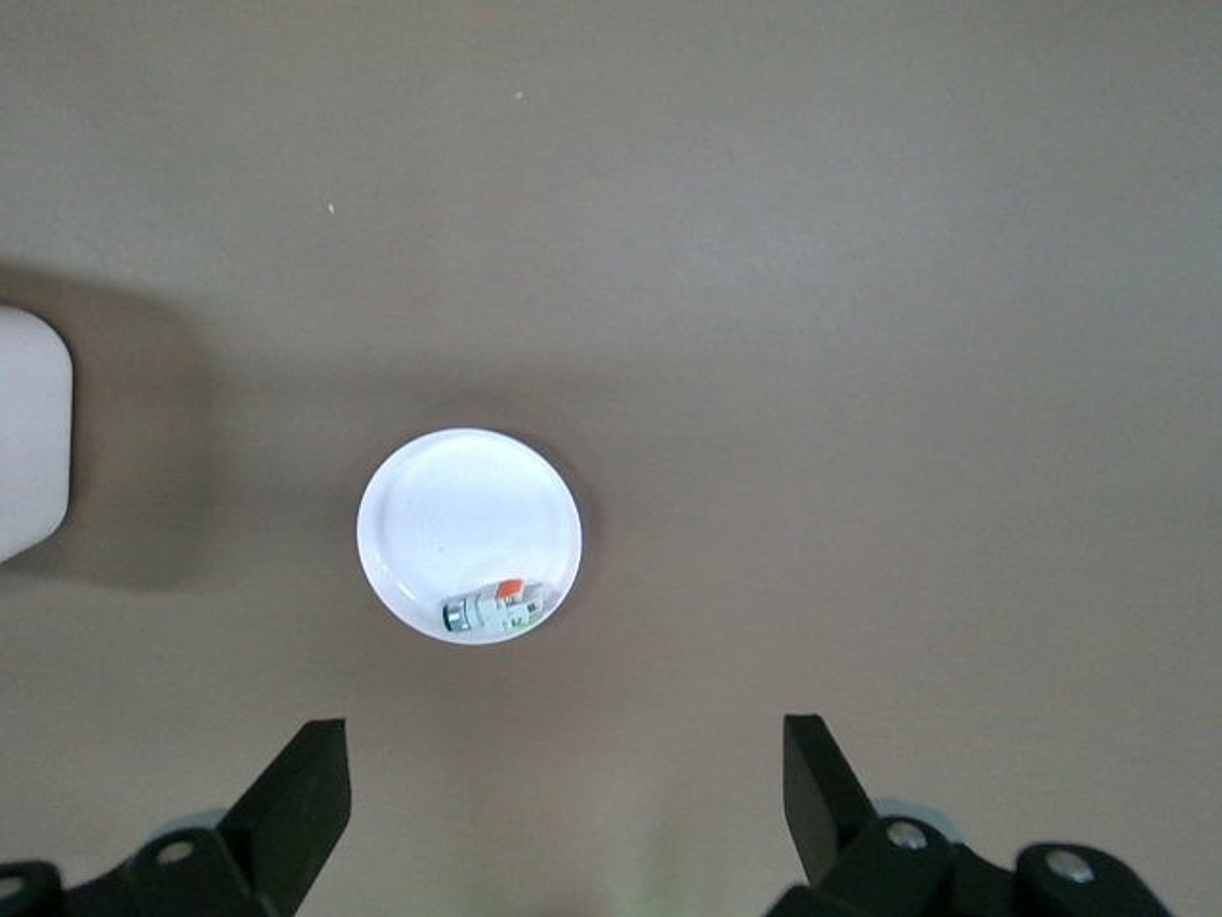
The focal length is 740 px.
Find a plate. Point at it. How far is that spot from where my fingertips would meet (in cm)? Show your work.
Where the fingertips would meet: pixel (566, 730), depth ~ 16.4 cm
Plate: pixel (468, 511), depth ~ 61.3 cm
Ahead = object depth - fingertip depth = 61.3 - 16.4 = 44.9 cm
Right of the fingertips ~ -11.1 cm
Down from the fingertips ~ -1.9 cm
Distance = sqrt(ahead**2 + right**2 + down**2) = sqrt(44.9**2 + (-11.1)**2 + (-1.9)**2) = 46.3 cm
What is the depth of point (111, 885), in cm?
10.2
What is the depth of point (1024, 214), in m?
0.56
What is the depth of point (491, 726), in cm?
66.0
